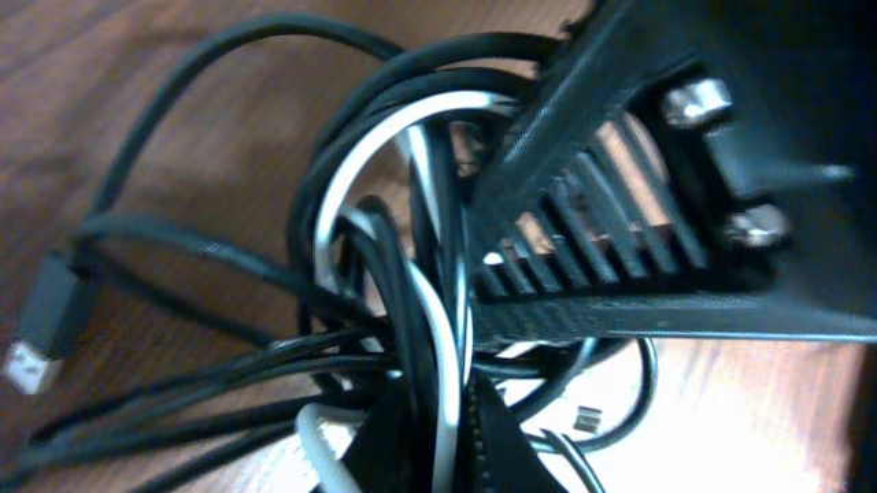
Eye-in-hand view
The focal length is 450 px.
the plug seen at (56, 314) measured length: 0.037m
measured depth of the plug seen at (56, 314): 0.130m
